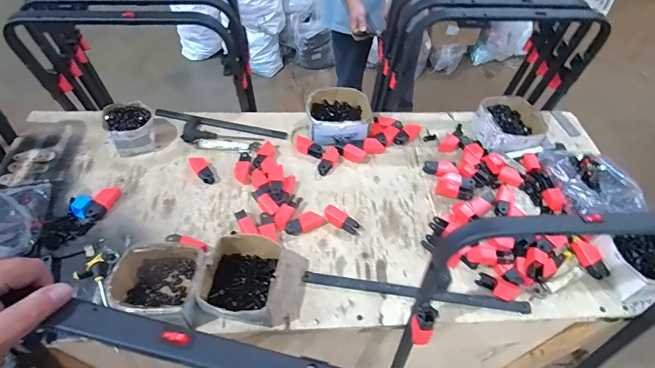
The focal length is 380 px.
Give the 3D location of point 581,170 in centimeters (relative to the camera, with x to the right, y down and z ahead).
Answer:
(66.6, -3.6, 99.7)

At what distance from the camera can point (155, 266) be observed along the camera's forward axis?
76.3 centimetres

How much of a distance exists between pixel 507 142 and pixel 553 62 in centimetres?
38.0

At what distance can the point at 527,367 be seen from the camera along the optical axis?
1.158 metres

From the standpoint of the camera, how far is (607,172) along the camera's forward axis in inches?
38.45

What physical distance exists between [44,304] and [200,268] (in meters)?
0.378

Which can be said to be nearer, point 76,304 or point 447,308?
point 76,304

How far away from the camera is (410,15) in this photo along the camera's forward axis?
37.67 inches

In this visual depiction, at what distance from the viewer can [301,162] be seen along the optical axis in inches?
39.19

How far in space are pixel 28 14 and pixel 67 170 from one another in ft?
1.138

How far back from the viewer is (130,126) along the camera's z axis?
0.921 m

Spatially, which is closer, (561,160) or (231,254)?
(231,254)

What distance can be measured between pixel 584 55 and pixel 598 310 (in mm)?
673

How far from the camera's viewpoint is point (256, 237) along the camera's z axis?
0.756 m

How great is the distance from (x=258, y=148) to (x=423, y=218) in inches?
17.63

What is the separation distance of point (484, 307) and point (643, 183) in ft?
5.560

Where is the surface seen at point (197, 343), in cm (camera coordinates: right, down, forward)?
(-12.2, 14.9, 35.5)

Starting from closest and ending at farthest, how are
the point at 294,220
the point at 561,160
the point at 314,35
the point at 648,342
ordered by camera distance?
1. the point at 294,220
2. the point at 561,160
3. the point at 648,342
4. the point at 314,35

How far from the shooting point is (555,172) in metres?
0.942

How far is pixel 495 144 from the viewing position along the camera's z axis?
101.3 centimetres

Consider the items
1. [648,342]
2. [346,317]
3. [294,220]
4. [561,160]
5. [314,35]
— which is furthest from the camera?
[314,35]

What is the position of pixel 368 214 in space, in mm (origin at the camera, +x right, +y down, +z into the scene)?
(96, 71, 884)

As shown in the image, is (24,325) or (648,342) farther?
(648,342)
